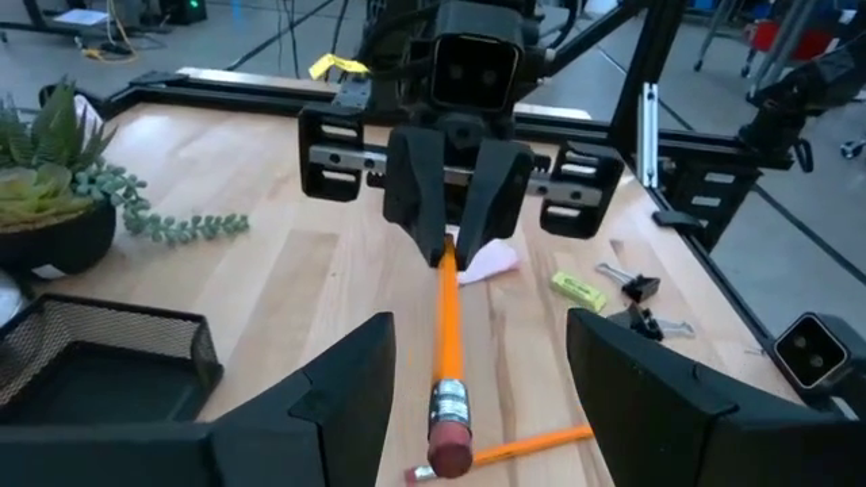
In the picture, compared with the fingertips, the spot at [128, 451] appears lower.
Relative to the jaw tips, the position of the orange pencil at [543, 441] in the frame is lower.
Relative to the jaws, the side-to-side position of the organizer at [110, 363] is 8.8 in left.
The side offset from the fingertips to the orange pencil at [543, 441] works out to 2.2 in right.
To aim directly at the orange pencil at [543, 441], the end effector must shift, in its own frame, down.
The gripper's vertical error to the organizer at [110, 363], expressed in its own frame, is 4.4 in down.
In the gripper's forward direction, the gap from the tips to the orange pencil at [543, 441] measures 4.7 in.
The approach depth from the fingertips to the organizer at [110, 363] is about 5.6 in.
